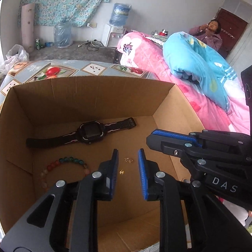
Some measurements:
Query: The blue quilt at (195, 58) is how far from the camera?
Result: 12.4 inches
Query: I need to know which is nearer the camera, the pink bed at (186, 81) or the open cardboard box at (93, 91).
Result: The open cardboard box
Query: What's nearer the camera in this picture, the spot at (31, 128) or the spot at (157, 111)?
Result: The spot at (31, 128)
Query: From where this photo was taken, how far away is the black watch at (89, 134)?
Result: 8.4 inches
